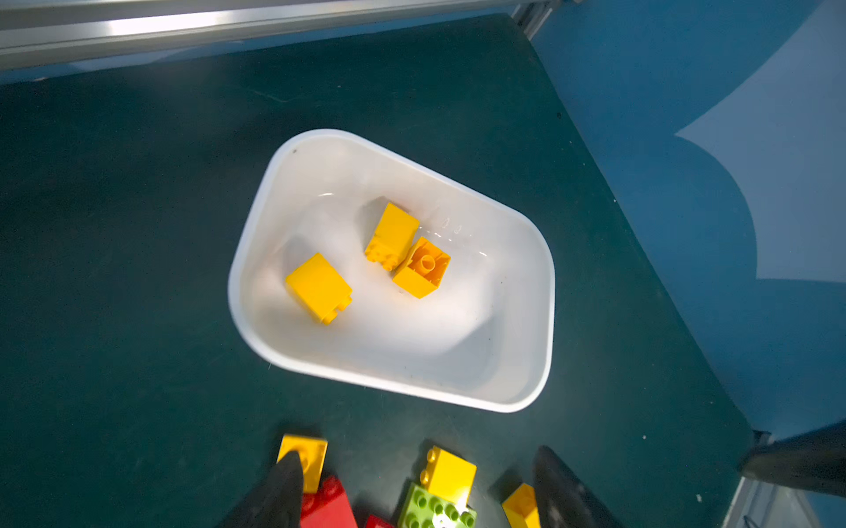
Looking at the picture, what's the actual width of the yellow lego located at column 315, row 283?
Options: 7.4 centimetres | 4.1 centimetres
Answer: 4.1 centimetres
Distance of the lime green lego located at column 427, row 512 from the lens?
Options: 36.4 centimetres | 23.7 centimetres | 55.9 centimetres
Answer: 23.7 centimetres
Please report the distance between the lens and the white tub.
Options: 28.3 centimetres | 51.4 centimetres | 93.2 centimetres
Answer: 28.3 centimetres
